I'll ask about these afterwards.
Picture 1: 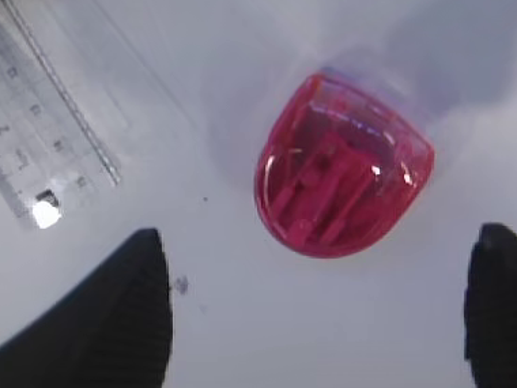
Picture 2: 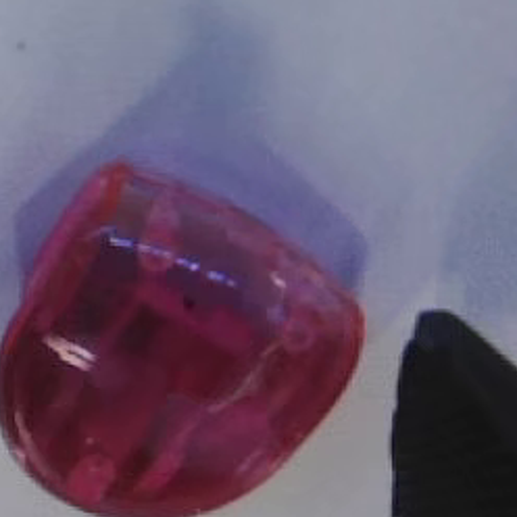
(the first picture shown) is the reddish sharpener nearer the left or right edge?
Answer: right
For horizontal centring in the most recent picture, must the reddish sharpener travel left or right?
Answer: right
